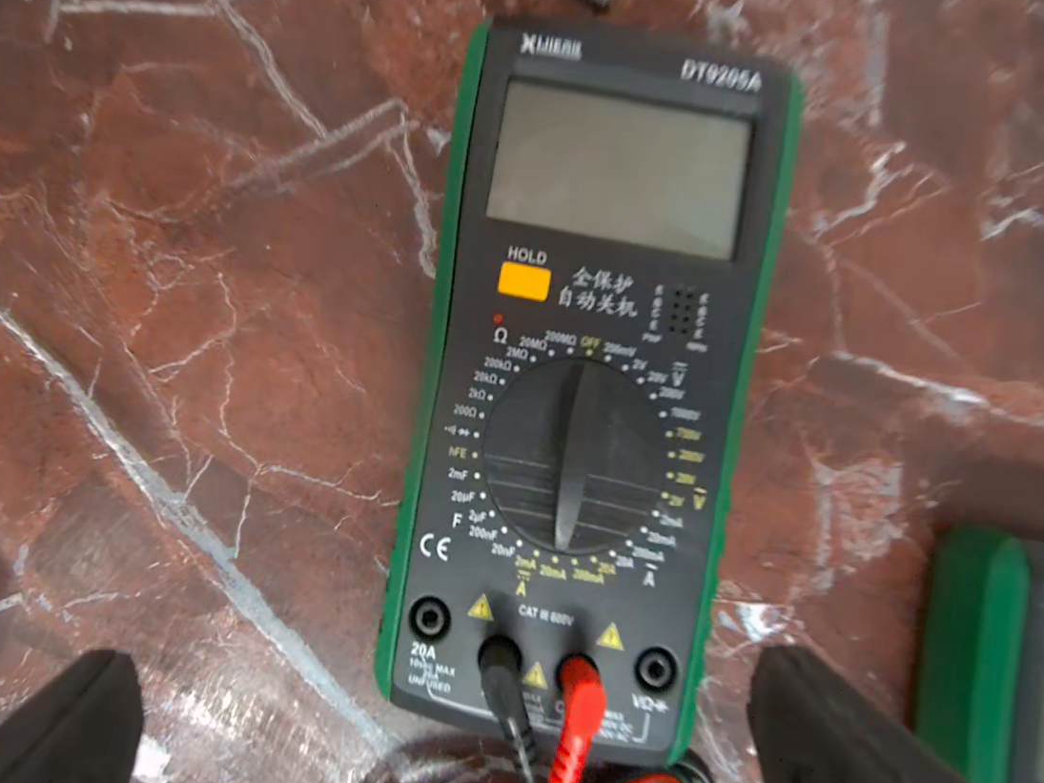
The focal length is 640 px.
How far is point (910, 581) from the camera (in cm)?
17.6
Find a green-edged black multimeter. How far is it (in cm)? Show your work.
Location: (622, 136)
Edges: (427, 364), (742, 413)
Size in the image = √((742 − 427)² + (413 − 364)²) = 319 px
Actual size ≈ 7.8 cm
Distance from the camera = focal length × actual size ÷ size in the image = 640 × 7.8 ÷ 319 = 15.6 cm
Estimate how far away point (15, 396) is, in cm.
19.2
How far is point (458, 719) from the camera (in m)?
0.158
